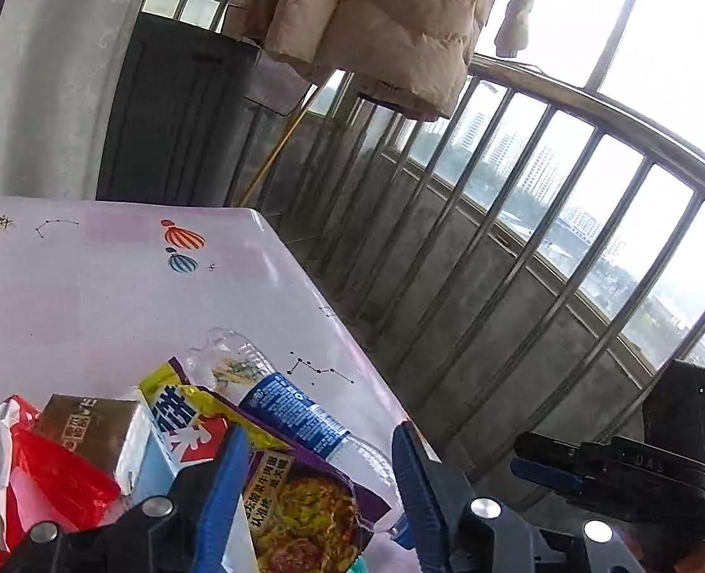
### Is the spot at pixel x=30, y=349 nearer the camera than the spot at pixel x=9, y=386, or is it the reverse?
spot at pixel x=9, y=386

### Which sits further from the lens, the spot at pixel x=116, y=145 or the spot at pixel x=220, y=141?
spot at pixel x=220, y=141

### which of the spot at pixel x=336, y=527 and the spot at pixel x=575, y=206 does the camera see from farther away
spot at pixel x=575, y=206

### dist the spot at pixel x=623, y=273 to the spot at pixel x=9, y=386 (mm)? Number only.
990

